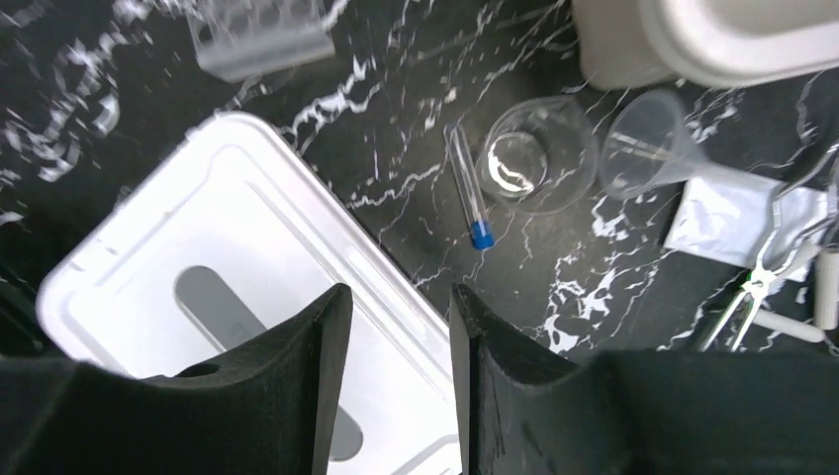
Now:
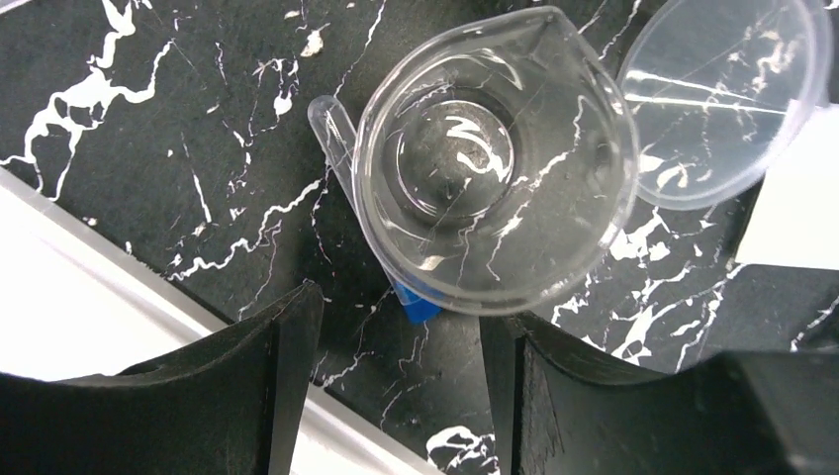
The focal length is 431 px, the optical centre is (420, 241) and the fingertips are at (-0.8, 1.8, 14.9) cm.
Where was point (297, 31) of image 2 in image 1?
[444, 88]
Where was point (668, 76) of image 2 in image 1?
[633, 139]
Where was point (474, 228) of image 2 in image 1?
[519, 204]
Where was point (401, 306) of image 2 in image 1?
[472, 240]
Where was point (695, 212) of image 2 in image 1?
[644, 215]
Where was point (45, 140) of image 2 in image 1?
[305, 124]
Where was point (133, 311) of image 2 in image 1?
[333, 220]
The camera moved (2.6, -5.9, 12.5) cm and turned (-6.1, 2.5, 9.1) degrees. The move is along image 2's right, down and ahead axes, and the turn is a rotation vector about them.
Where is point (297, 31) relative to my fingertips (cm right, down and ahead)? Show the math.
In image 1: (444, 88)
Lens distortion: small
Corrected for the turn = (444, 88) rotated by (6.1, -2.5, -9.1) degrees = (397, 34)
Shift in x = 397 - 297 = 100 px
Pixels from centre = 397 - 420 = -23 px
Depth = (focal length × move right - pixels from centre × move ahead) / shift = (431 × 2.6 - (-23) × 12.5) / 100 = (1120.6 - (-287.5)) / 100 = 1408.1 / 100 = 14.1 cm
Right of the camera ≈ -4.1 cm
Down from the camera ≈ -7.0 cm
From the fingertips = (right, down, depth) - fingertips = (-4.1, -7.0, 14.1) - (-0.8, 1.8, 14.9) = (-3.3, -8.8, -0.8) cm
If I closed now, would that point be between the fingertips? no
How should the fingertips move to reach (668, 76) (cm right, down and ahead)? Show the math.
In image 1: (633, 139)
Lens distortion: small
Corrected for the turn = (633, 139) rotated by (6.1, -2.5, -9.1) degrees = (595, 60)
Shift in x = 595 - 668 = -73 px
Pixels from centre = 595 - 420 = 175 px
Depth = (focal length × move right - pixels from centre × move ahead) / shift = (431 × 2.6 - 175 × 12.5) / (-73) = (1120.6 - 2187.5) / (-73) = -1066.9 / (-73) = 14.6 cm
Right of the camera ≈ 8.5 cm
Down from the camera ≈ -5.7 cm
From the fingertips = (right, down, depth) - fingertips = (8.5, -5.7, 14.6) - (-0.8, 1.8, 14.9) = (9.3, -7.5, -0.3) cm
If I closed now, would that point be between the fingertips? no
